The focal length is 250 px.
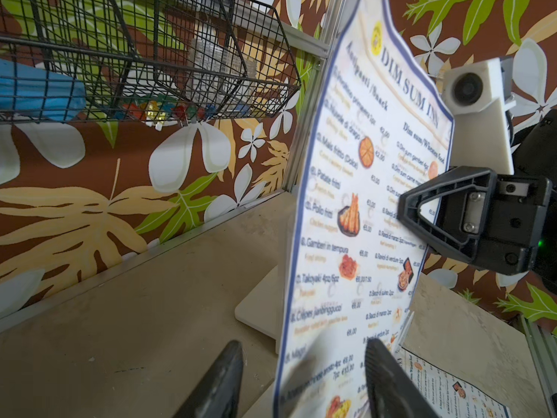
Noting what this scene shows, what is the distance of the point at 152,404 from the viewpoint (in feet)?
0.994

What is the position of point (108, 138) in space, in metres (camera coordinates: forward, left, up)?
(0.371, 0.229, 0.090)

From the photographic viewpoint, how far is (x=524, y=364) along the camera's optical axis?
0.459 m

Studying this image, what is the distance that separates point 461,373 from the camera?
1.351 feet

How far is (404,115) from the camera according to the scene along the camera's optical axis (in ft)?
0.447

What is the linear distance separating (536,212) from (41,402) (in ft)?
1.577

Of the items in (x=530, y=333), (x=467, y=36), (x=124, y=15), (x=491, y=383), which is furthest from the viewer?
(x=530, y=333)

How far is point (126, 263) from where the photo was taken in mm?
474

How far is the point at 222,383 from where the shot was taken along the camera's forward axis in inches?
2.92

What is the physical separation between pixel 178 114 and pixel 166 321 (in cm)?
27.9

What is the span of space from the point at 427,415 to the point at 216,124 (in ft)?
1.710

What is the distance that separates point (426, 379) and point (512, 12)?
2.165 ft

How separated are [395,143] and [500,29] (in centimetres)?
58.3

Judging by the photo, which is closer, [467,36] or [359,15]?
[359,15]

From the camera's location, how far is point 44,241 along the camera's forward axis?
1.213ft

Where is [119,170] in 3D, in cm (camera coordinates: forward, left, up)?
(40.3, 23.3, 5.3)

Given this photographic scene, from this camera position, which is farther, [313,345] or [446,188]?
[446,188]

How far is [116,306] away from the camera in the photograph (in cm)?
39.0

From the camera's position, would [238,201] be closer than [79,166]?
No

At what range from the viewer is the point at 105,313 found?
379 mm

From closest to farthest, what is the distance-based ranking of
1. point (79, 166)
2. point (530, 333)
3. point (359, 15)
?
point (359, 15) < point (79, 166) < point (530, 333)

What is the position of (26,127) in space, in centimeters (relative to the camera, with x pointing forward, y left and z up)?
(30.3, 26.8, 8.2)

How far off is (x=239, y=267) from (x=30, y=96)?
14.81 inches
